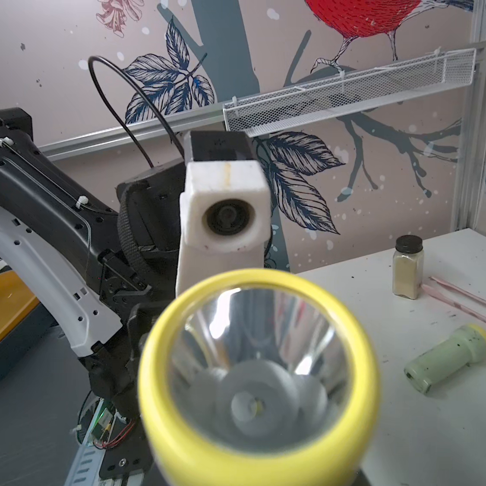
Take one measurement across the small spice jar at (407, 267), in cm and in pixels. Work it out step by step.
Physical span ≈ 11.1 cm
Endpoints: (406, 297), (409, 235)
Span in pixels = sqrt((409 - 406)^2 + (297 - 235)^2) = 62 px
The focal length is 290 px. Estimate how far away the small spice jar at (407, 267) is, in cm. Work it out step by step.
Distance from the camera = focal length * physical span / span in pixels = 290 * 11.1 / 62 = 51.9 cm
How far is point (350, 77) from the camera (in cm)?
53.8
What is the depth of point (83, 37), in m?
0.512
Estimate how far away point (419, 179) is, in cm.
69.9
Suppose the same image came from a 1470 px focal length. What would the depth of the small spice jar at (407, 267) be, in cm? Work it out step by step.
Distance from the camera = focal length * physical span / span in pixels = 1470 * 11.1 / 62 = 263.2 cm
